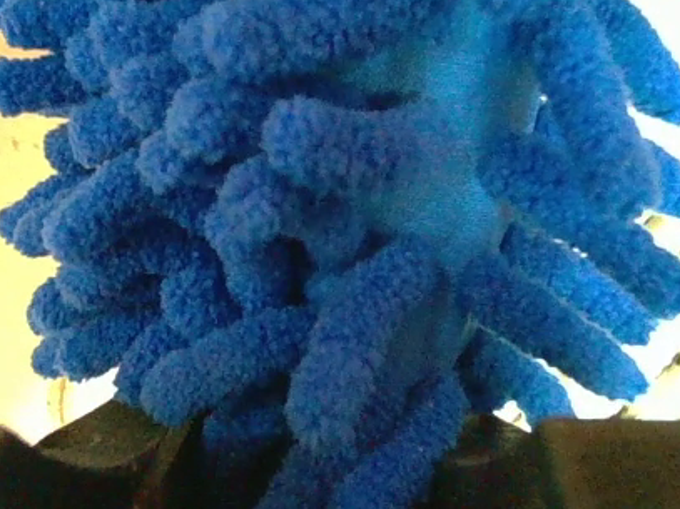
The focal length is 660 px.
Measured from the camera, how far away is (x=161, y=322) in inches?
3.62

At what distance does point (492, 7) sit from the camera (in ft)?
0.224

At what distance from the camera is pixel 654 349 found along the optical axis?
0.871 ft

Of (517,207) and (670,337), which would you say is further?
(670,337)

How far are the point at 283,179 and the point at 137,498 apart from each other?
36 mm

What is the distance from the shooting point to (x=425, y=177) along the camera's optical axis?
7.6 cm

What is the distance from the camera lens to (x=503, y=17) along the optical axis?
0.070 m

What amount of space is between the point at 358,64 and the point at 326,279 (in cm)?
2.6

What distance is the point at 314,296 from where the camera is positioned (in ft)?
0.265

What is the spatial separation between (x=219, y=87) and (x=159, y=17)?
0.017 m

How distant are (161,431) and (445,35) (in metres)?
0.056

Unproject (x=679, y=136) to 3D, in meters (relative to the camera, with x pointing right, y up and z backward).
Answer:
(0.123, 0.043, -0.244)

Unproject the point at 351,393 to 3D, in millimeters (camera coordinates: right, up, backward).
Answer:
(1, -15, -71)

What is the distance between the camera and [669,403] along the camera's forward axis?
0.888 ft

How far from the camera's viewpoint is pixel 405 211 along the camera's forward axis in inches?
3.06

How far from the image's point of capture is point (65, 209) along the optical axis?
84 mm

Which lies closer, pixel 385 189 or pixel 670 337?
pixel 385 189

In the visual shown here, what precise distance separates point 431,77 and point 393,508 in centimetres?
4.8

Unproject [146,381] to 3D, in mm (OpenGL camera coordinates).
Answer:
(-26, -17, -88)

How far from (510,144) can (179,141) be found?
3.9 cm
